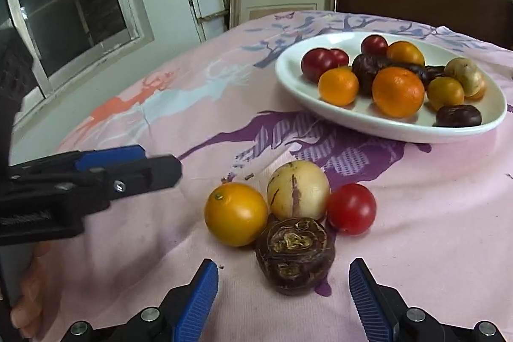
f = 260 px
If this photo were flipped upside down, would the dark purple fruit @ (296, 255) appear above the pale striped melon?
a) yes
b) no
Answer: a
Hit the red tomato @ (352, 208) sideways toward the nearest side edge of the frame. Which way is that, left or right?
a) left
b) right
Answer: b
